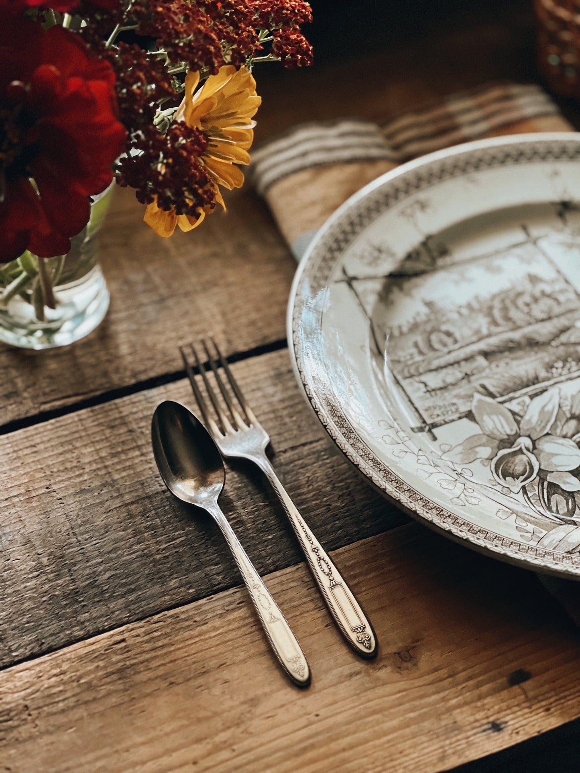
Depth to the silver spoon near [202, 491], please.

about 43.2 cm

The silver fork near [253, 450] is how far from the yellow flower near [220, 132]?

about 14.0 cm

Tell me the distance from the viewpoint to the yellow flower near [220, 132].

about 38.5 cm

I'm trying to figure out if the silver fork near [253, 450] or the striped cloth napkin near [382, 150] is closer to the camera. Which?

the silver fork

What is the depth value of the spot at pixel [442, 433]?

about 43.9 cm

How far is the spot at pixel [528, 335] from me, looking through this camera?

about 47.7 cm

